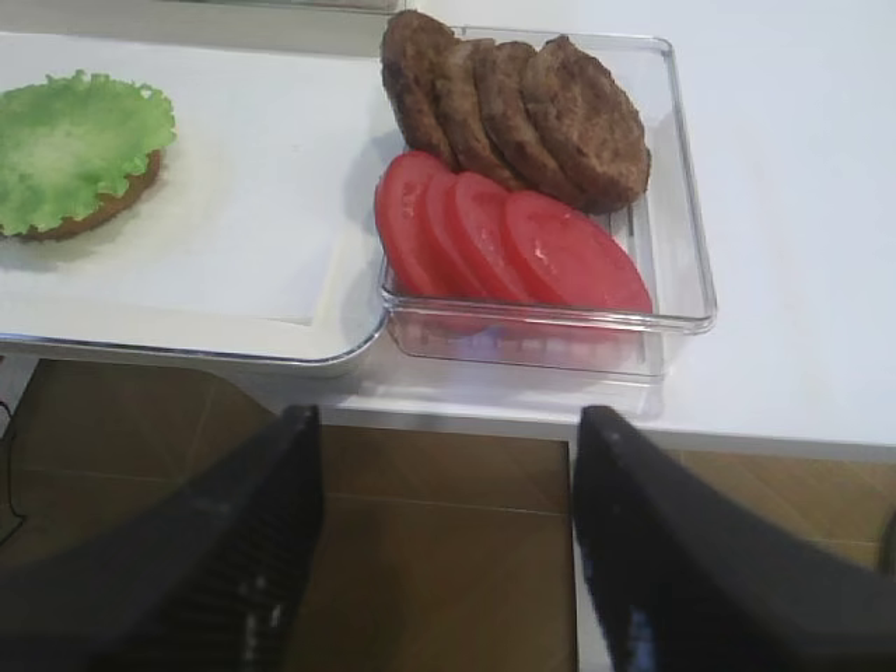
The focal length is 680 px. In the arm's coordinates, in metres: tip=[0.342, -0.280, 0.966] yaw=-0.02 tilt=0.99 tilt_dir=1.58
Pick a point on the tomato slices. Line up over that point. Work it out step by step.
Tomato slices: pixel (511, 245)
Going straight down, the gripper lands at: (463, 626)
Offset right in the picture ≈ 0.021 m
Offset up in the picture ≈ 0.134 m
Picture right, in the arm's axes = (cos(yaw), sin(yaw)) = (cos(-0.02), sin(-0.02)) = (1.000, -0.020)
Picture up, in the arm's axes = (-sin(yaw), cos(yaw)) = (0.020, 1.000)
Move = offset right × picture right + offset up × picture up = 0.021 × (1.000, -0.020) + 0.134 × (0.020, 1.000) = (0.024, 0.134) m
Goal = tip + move = (0.342, -0.280) + (0.024, 0.134) = (0.366, -0.146) m
Distance to move = √(0.024² + 0.134²) = 0.136 m
Lined up to begin with (within 0.02 m)? 0.136 ≥ 0.02, so no
